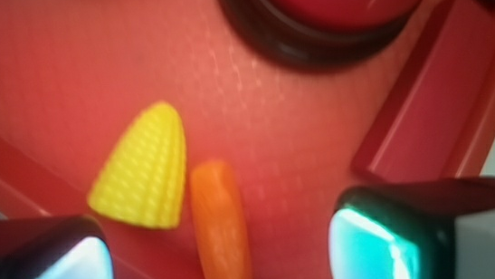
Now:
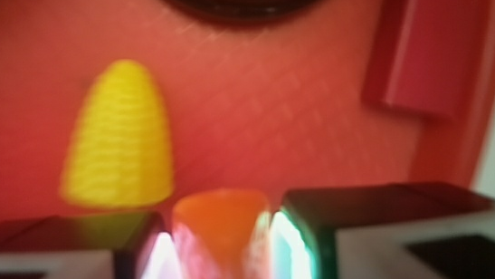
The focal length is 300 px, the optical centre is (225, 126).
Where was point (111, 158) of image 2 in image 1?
moved
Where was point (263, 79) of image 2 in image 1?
[281, 111]
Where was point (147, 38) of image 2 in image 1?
[204, 45]
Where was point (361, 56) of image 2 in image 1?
[363, 124]
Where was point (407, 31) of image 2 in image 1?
[405, 113]
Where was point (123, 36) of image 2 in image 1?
[187, 37]
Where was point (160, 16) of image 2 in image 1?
[221, 34]
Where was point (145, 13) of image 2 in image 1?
[210, 27]
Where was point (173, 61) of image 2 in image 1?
[216, 69]
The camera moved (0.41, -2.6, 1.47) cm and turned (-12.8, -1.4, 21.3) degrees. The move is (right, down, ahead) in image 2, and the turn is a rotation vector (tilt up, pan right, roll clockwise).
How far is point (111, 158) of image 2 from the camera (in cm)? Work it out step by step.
In image 1: it moved, so can't triangulate
Depth by eye ≈ 9.0 cm
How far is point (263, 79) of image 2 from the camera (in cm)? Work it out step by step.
In image 1: (281, 111)
Lens distortion: small
Corrected for the turn = (281, 111) rotated by (12.8, 1.4, -21.3) degrees = (269, 21)
Disparity in y = 21 - 79 = -58 px
Pixels from centre = 21 - 126 = -105 px
Depth = (focal length · move down - pixels from centre · move ahead) / disparity = (300 · (-2.6) - (-105) · 1.47) / (-58) = (-780 - (-154.35)) / (-58) = -625.65 / (-58) = 10.8 cm
